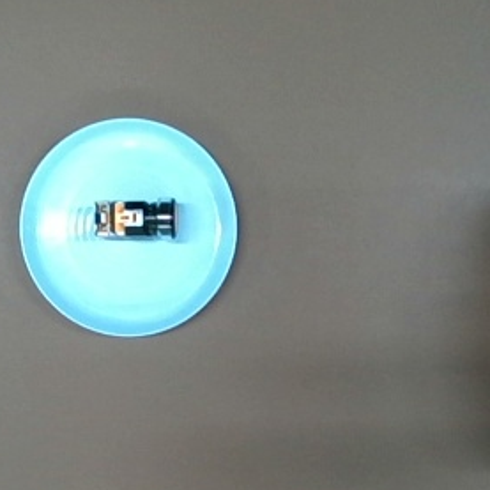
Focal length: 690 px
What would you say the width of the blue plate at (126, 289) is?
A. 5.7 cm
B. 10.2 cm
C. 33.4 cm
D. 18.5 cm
D.

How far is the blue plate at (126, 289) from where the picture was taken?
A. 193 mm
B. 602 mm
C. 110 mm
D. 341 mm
B.

